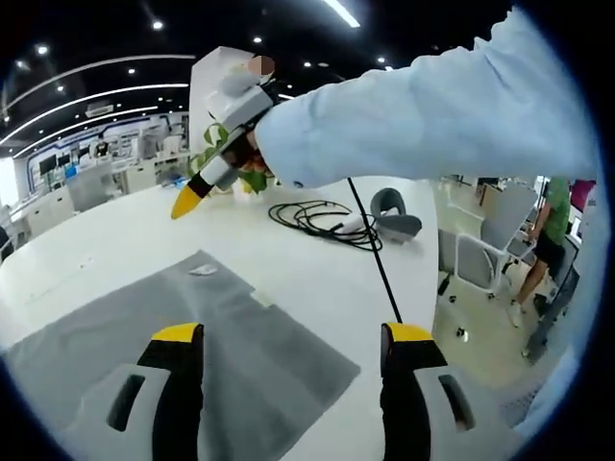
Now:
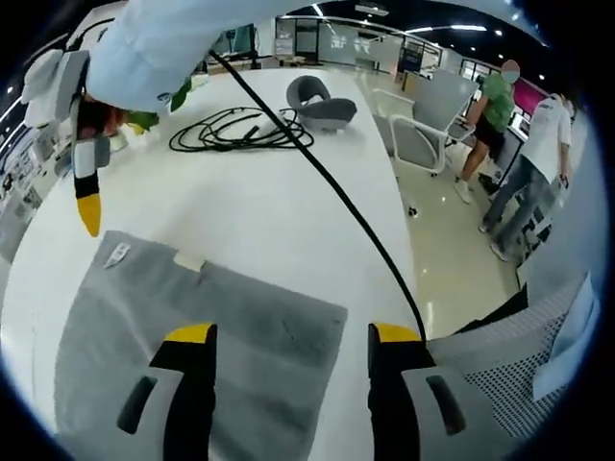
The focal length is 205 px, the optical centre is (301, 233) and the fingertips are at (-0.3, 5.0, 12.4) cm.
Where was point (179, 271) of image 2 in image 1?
[250, 301]
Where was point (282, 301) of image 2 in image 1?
[317, 347]
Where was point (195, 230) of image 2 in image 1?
[274, 281]
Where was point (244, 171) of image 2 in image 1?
[323, 255]
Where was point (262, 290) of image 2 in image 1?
[307, 336]
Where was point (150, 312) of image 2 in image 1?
[214, 317]
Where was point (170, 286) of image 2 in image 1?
[239, 308]
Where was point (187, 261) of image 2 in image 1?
[260, 298]
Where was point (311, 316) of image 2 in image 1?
[332, 363]
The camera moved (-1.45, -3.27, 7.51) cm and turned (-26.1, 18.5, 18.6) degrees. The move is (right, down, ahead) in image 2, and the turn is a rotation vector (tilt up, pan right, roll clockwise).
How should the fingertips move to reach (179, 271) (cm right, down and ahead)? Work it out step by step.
Same point in image 1: (250, 301)
Lens distortion: large, but it mostly cancels out here
Without the rotation = (250, 301) rotated by (26.1, -18.5, -18.6) degrees = (189, 233)
Shift in y = 233 − 271 = -38 px
Pixels from centre = 233 − 233 = 0 px
Depth = (focal length × move down − pixels from centre × move ahead) / shift = (205 × (-3.27) − 0 × 7.51) / (-38) = (-670.35 − 0) / (-38) = -670.35 / (-38) = 17.6 cm
Right of the camera ≈ -12.2 cm
Down from the camera ≈ 3.8 cm
Offset = (right, down, depth) − fingertips = (-12.2, 3.8, 17.6) − (-0.3, 5.0, 12.4) = (-11.9, -1.2, 5.2) cm
Would closing now pinch that exact spot? no
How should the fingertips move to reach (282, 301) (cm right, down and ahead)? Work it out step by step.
Same point in image 1: (317, 347)
Lens distortion: too large to triangulate
Estimated depth ≈ 17.4 cm
Right of the camera ≈ -1.7 cm
Down from the camera ≈ 6.0 cm
Offset = (right, down, depth) − fingertips = (-1.7, 6.0, 17.4) − (-0.3, 5.0, 12.4) = (-1.4, 1.0, 5.0) cm
Would closing now pinch that exact spot? no
